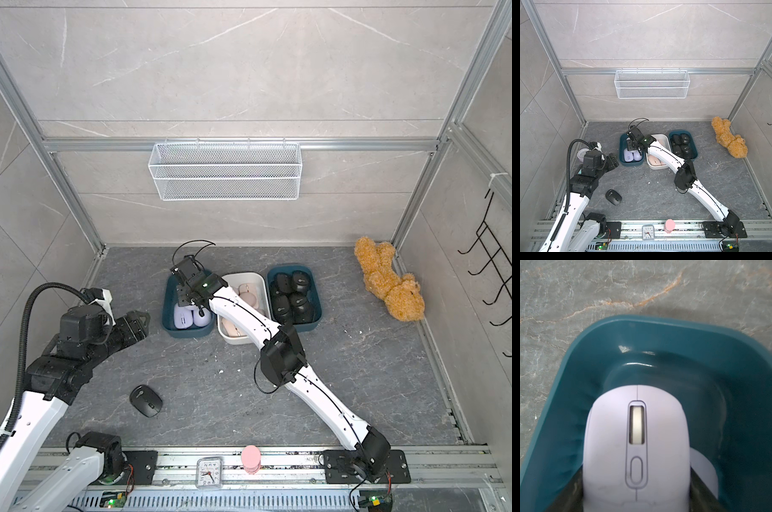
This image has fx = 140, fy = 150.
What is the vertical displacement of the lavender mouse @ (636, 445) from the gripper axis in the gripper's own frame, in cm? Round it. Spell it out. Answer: Three centimetres up
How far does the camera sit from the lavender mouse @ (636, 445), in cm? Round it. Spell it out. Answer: Seven centimetres
